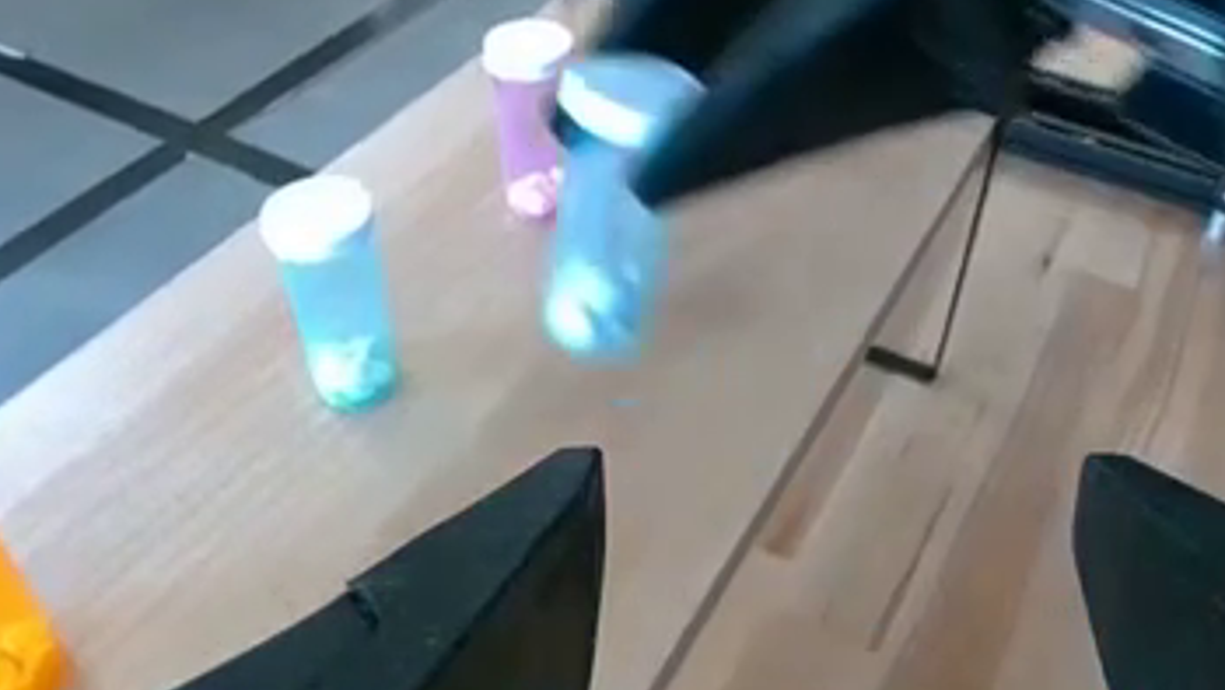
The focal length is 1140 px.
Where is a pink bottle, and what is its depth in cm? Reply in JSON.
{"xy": [530, 43], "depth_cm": 35.1}
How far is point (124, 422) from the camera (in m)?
0.305
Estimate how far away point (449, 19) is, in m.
2.382
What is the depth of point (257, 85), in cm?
214.9
